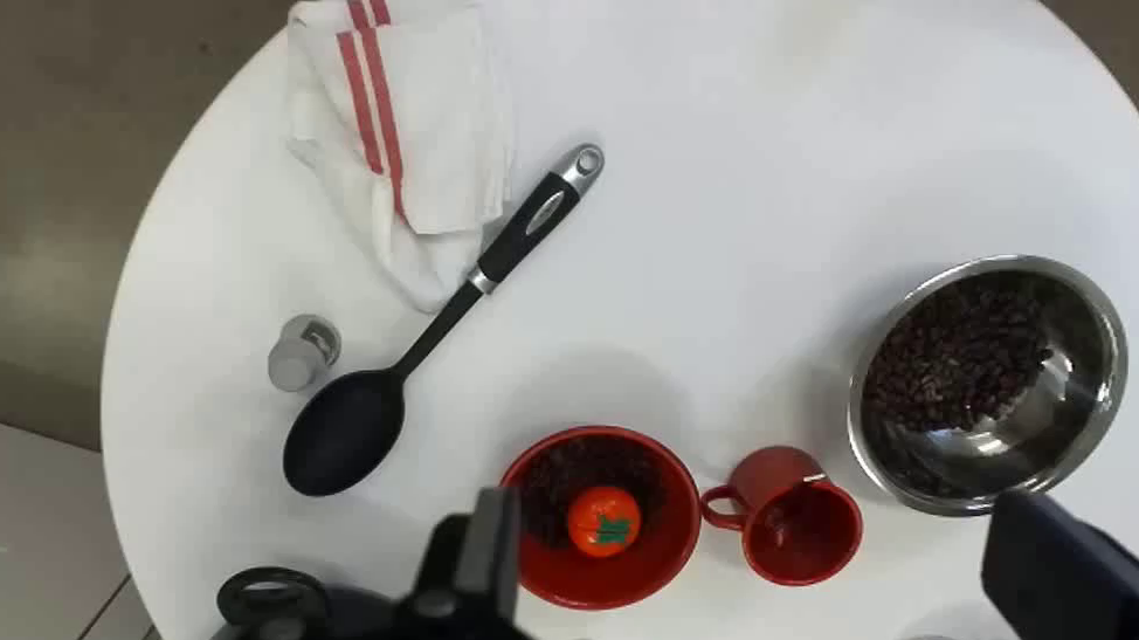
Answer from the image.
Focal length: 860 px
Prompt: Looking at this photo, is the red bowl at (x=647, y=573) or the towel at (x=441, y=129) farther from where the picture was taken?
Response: The red bowl.

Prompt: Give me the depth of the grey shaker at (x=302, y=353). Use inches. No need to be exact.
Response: 24 in.

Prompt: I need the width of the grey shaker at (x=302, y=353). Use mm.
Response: 42 mm.

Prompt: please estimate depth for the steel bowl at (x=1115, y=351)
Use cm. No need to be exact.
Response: 63 cm.

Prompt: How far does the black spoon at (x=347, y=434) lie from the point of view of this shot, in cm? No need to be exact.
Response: 66 cm.

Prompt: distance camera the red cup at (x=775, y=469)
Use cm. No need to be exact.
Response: 69 cm.

